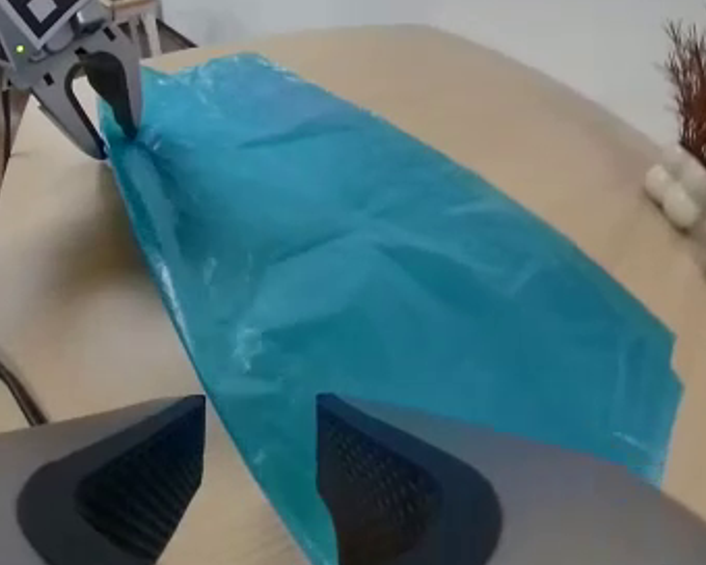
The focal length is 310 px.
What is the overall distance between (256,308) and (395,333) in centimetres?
8.1

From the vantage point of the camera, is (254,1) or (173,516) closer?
(173,516)

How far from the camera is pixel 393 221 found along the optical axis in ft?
0.781

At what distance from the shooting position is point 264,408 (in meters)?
0.146

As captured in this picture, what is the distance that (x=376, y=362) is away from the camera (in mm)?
173

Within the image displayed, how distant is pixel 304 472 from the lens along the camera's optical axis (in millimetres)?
134

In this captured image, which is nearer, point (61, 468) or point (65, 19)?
point (61, 468)

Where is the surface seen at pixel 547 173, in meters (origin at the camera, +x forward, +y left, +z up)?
(0.329, -0.222, 0.112)

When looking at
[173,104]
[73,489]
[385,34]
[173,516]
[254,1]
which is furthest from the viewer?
[254,1]

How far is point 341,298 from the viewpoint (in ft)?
0.624

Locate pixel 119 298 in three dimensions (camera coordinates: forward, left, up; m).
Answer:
(0.160, 0.143, -0.014)

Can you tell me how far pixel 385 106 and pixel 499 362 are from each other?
0.316 metres

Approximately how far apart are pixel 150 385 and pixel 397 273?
0.162 meters

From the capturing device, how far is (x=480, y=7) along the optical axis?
0.637 meters

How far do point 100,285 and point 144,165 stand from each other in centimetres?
13.1

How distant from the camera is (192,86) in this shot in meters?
0.329

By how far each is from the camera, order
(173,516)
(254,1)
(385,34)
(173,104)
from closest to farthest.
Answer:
(173,516) < (173,104) < (385,34) < (254,1)

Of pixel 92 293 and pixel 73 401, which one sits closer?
pixel 73 401

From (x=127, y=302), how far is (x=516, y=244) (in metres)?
0.284

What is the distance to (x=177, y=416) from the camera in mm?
77

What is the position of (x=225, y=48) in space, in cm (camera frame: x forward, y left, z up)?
(44.5, 21.5, 43.3)

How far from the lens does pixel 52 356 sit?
0.421ft

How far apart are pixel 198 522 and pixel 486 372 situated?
16.4 cm
